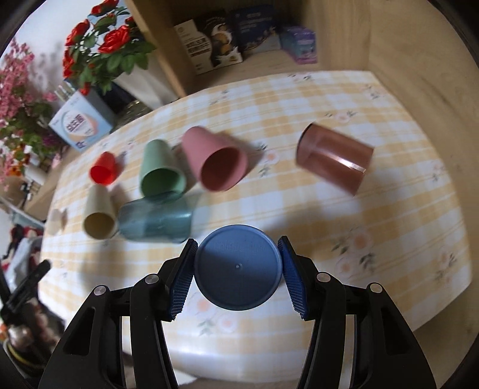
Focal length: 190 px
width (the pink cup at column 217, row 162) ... 6.3 cm
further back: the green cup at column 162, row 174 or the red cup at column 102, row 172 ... the red cup
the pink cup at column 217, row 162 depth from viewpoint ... 28.5 cm
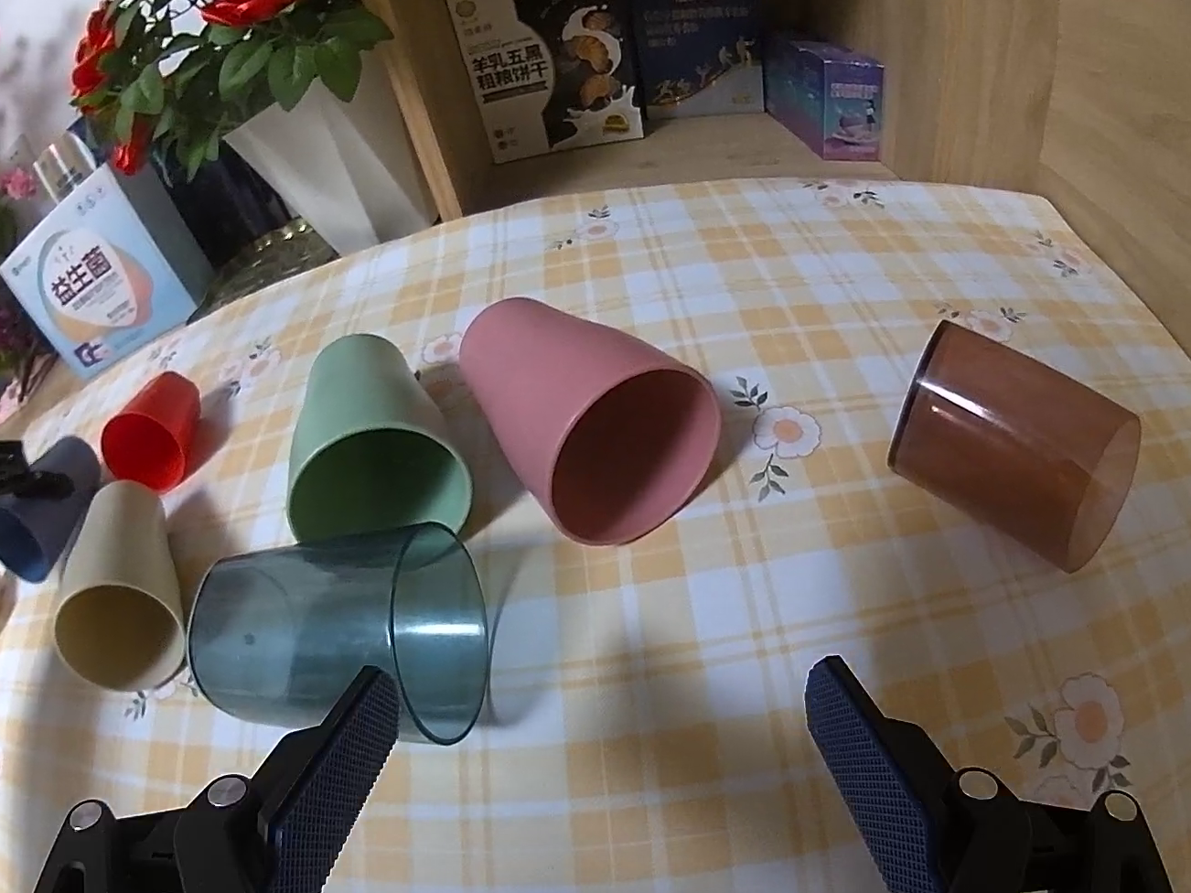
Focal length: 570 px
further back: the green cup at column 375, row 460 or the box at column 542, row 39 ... the box
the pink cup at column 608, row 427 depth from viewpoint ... 23.3 cm
